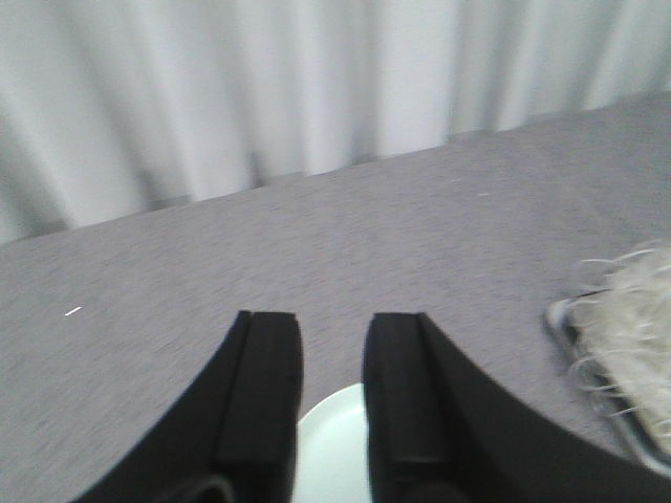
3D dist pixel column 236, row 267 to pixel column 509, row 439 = 476 millimeters
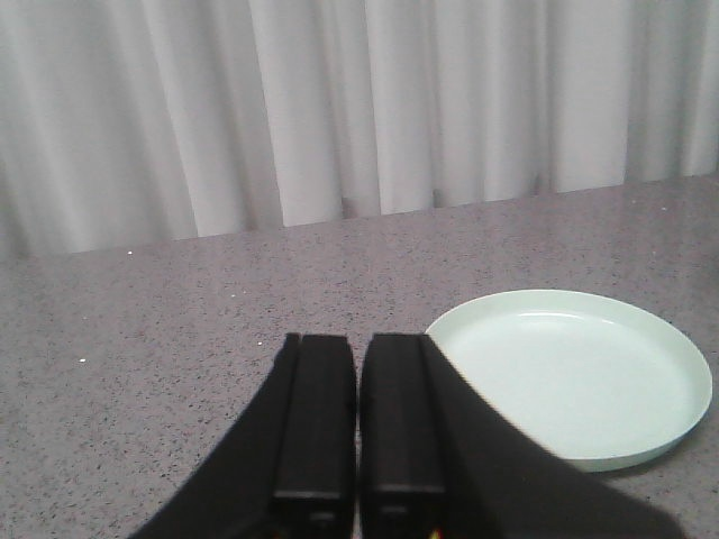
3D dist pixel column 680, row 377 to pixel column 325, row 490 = 357 millimeters
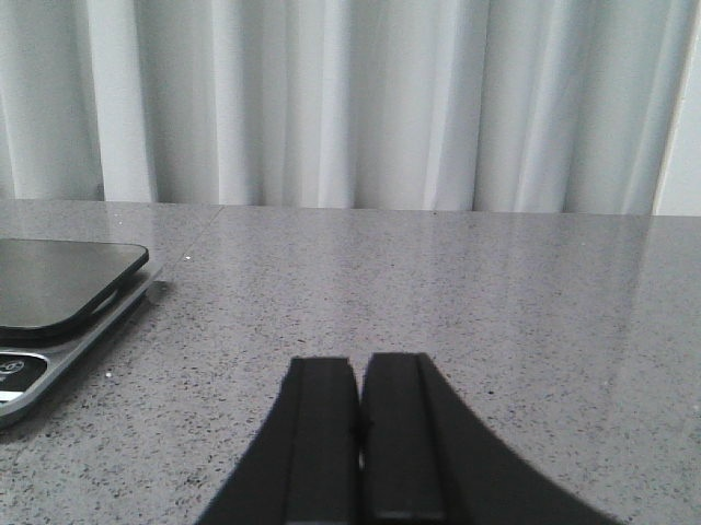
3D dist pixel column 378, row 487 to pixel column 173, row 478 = 200 millimeters
